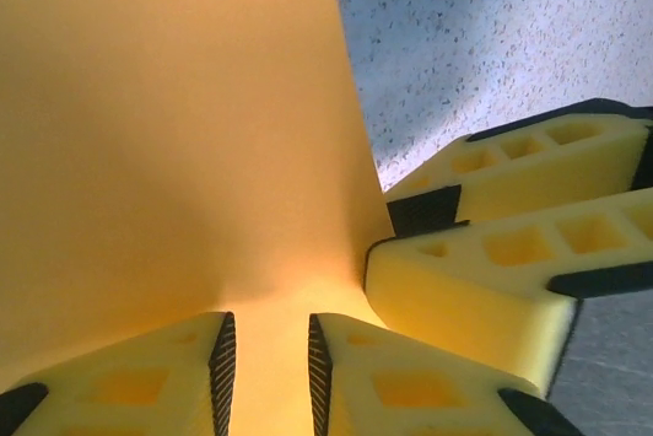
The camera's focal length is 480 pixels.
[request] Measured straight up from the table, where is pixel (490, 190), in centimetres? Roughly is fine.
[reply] 5 cm
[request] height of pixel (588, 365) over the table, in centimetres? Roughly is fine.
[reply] 8 cm
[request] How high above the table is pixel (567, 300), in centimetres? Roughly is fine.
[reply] 7 cm
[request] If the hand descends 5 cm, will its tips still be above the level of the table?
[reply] no
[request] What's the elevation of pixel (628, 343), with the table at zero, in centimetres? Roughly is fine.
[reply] 8 cm
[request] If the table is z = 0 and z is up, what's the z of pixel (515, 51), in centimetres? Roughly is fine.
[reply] 0 cm
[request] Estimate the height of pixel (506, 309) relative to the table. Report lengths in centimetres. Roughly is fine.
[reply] 7 cm
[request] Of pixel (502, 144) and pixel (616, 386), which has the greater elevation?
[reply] pixel (616, 386)
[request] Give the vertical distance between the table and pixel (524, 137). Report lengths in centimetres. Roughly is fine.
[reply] 4 cm
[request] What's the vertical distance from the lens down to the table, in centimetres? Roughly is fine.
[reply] 9 cm
